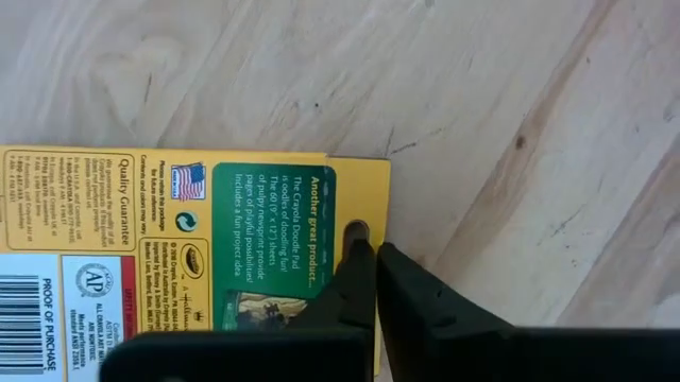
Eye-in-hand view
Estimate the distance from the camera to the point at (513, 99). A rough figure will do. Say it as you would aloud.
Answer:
ten centimetres
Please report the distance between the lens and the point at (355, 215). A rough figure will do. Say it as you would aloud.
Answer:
ten centimetres
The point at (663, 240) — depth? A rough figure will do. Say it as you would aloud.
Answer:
eleven centimetres
